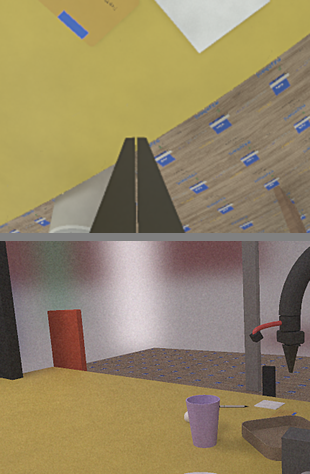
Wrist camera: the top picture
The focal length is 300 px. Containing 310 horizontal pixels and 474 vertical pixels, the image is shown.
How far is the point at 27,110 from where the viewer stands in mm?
265

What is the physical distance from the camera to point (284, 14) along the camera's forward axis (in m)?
0.224

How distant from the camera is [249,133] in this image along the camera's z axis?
122.3 cm

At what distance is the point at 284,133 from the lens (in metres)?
1.246

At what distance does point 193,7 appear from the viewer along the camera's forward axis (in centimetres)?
21.4

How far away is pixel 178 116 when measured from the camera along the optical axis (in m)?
0.280

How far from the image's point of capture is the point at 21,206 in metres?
0.362

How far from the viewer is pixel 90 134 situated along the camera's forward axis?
287 mm

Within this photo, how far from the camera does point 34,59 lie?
0.764 ft
